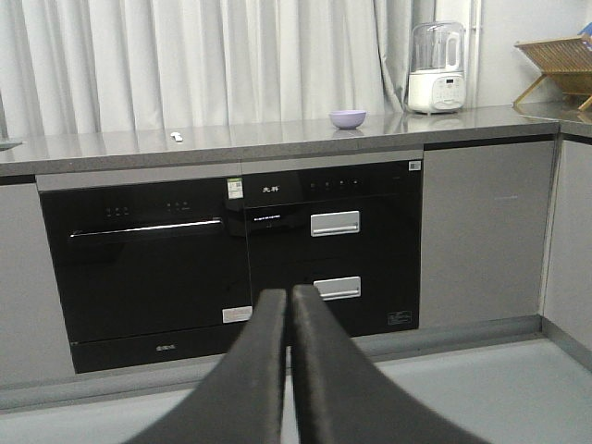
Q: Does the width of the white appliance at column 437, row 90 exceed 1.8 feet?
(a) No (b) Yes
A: (a) No
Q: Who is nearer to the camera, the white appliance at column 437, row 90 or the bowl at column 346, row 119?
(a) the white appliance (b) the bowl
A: (b) the bowl
